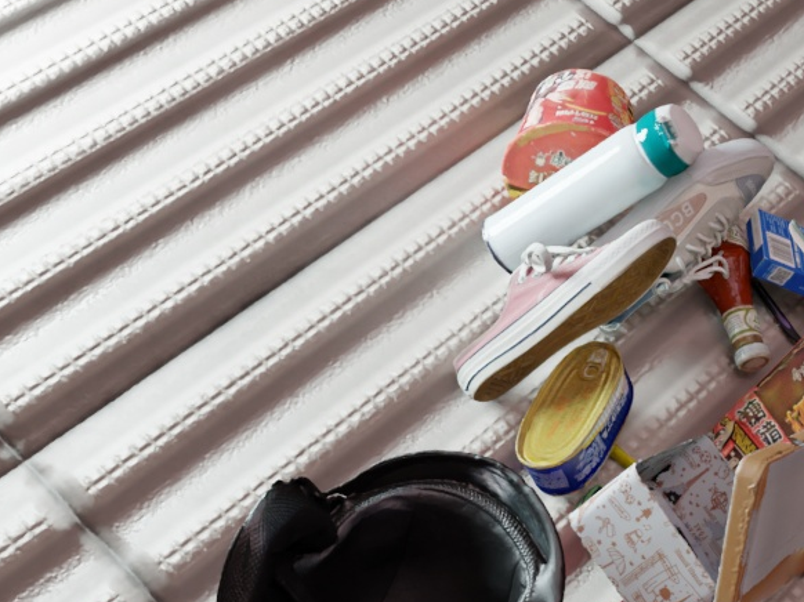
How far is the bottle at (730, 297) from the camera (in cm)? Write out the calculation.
Opposite edges: (723, 233), (752, 375)
Actual span across the line of sight ≈ 14.5 cm
Apparent span = √((752 - 723)² + (375 - 233)²) = 145 px
Focal length ≈ 1270 px
Depth = focal length × actual span / apparent span = 1270 × 14.5 / 145 = 127.0 cm
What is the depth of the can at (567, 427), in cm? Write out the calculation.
Opposite edges: (617, 349), (534, 486)
Actual span across the line of sight ≈ 14.6 cm
Apparent span = √((617 - 534)² + (486 - 349)²) = 160 px
Depth = focal length × actual span / apparent span = 1270 × 14.6 / 160 = 115.9 cm
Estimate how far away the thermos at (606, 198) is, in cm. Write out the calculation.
Opposite edges: (493, 257), (694, 121)
Actual span across the line of sight ≈ 23.0 cm
Apparent span = √((694 - 493)² + (257 - 121)²) = 243 px
Depth = focal length × actual span / apparent span = 1270 × 23.0 / 243 = 120.2 cm
